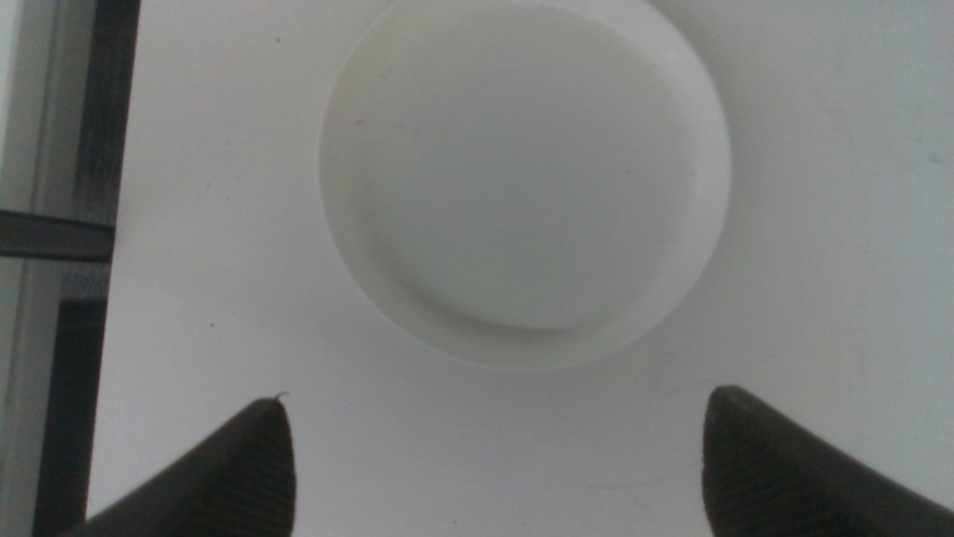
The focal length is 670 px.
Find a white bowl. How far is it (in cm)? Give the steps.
Location: (525, 176)
Edge pixels: (319, 184), (729, 184)
Span in pixels = 729 - 319 = 410 px
Real span ≈ 18.3 cm
Depth = focal length × real span / span in pixels = 670 × 18.3 / 410 = 29.9 cm
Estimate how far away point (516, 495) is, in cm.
30.9
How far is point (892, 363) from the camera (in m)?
0.312
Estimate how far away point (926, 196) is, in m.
0.317
